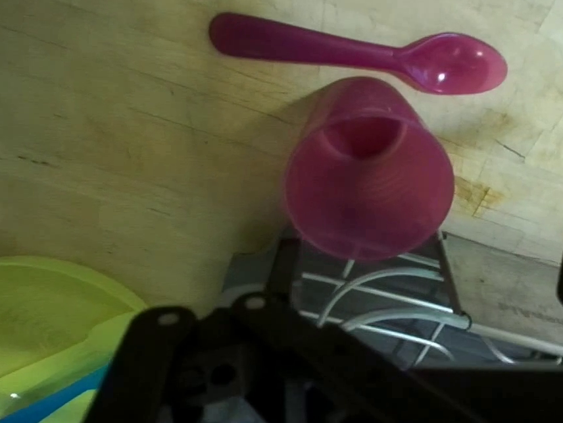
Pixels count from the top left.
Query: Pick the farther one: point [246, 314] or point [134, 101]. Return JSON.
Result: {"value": "point [134, 101]"}
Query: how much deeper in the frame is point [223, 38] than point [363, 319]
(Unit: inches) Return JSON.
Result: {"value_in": 2.2}
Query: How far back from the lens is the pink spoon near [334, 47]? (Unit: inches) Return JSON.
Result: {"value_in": 10.1}
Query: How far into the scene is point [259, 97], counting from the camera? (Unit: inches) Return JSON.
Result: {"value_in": 11.0}
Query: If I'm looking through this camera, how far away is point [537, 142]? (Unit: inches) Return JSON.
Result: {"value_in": 10.9}
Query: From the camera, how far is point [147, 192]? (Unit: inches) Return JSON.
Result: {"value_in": 12.7}
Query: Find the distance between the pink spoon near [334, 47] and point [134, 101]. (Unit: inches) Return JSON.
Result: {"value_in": 4.7}
